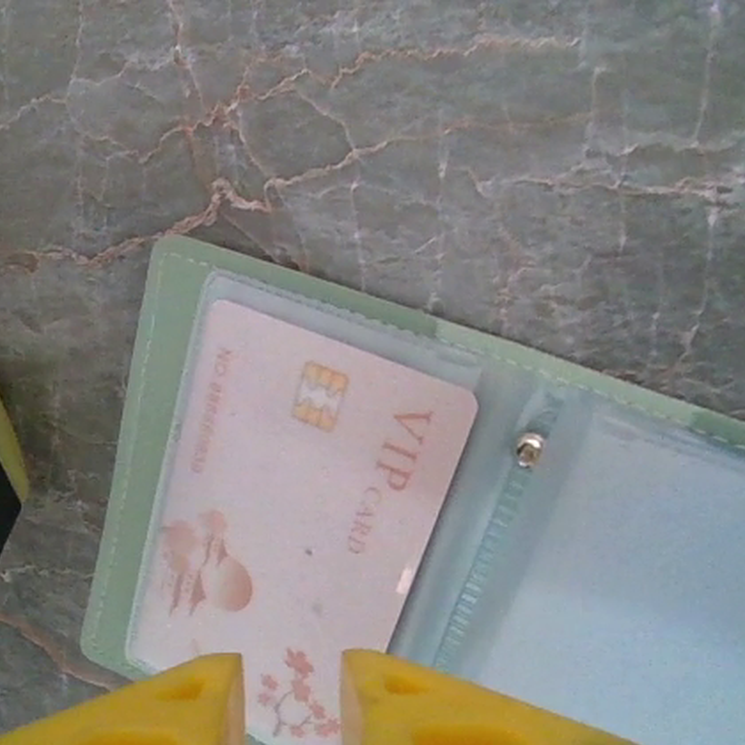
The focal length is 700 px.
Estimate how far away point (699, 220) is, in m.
0.103
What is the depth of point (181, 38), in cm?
13.8
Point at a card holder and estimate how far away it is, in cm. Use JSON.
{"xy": [653, 603], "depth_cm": 11.4}
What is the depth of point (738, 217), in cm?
10.1
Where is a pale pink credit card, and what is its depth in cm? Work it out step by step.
Position in the image: (298, 497)
Edge pixels: (166, 492), (410, 584)
Size in pixels = √((410 − 166)² + (584 − 492)²) = 261 px
Physical size ≈ 5.4 cm
Distance = focal length × physical size ÷ size in pixels = 700 × 5.4 ÷ 261 = 14.5 cm
